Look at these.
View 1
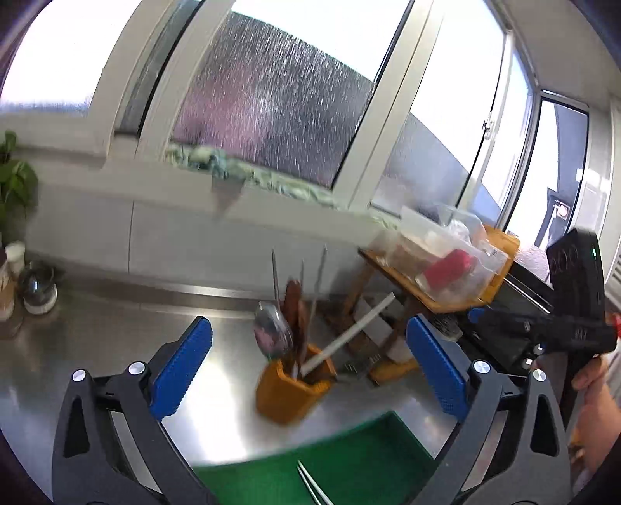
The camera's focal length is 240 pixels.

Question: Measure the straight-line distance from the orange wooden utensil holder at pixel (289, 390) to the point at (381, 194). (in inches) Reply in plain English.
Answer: They're about 18.6 inches apart.

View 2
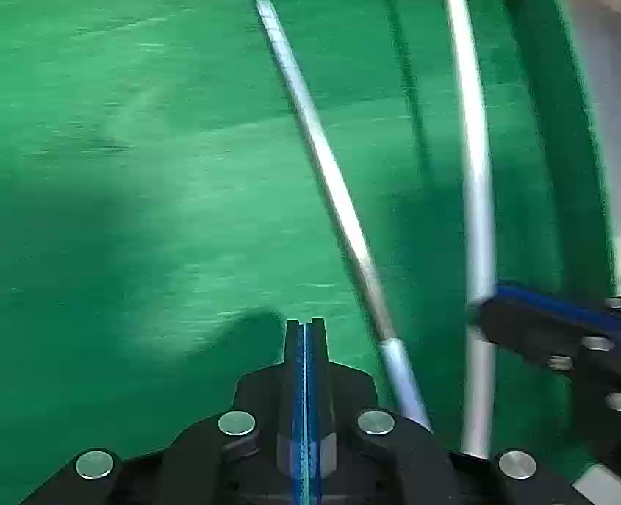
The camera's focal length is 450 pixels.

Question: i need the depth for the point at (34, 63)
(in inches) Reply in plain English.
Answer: The depth is 4.3 inches.

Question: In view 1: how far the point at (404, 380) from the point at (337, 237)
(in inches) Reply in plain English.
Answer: They're about 13.9 inches apart.

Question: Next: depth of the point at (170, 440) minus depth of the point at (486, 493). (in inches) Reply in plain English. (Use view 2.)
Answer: That's about 2.4 inches.

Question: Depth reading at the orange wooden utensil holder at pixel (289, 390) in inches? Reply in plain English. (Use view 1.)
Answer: Around 9.5 inches.

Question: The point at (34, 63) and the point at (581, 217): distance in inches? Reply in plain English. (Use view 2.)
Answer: I get 9.3 inches.

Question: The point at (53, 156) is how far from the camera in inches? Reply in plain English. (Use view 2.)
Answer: It's 4.5 inches away.

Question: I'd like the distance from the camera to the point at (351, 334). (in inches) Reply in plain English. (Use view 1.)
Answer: It's roughly 11.6 inches from the lens.

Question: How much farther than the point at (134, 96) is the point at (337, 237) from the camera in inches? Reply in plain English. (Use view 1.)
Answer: Something like 11.1 inches.

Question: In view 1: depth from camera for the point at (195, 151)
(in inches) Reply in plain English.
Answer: About 12.3 inches from the camera.

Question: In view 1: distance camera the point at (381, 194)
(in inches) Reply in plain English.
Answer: 21.8 inches from the camera.

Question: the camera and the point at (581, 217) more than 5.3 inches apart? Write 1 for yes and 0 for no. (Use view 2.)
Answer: 1

